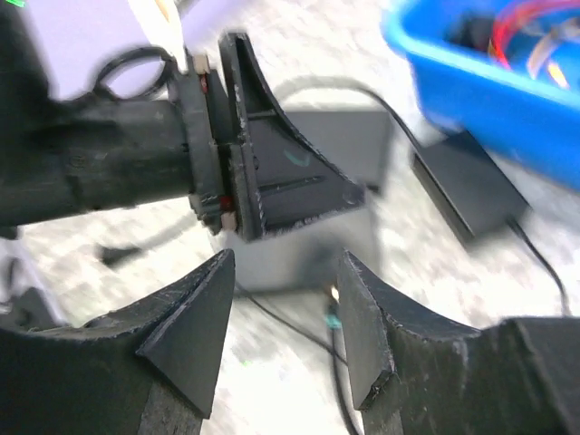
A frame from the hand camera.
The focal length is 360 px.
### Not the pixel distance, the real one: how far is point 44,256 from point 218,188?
around 42.6 centimetres

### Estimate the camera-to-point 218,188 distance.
around 18.0 centimetres

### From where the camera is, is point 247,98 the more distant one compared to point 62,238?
nope

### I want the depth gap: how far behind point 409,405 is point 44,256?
around 41.5 centimetres

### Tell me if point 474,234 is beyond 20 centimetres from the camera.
yep

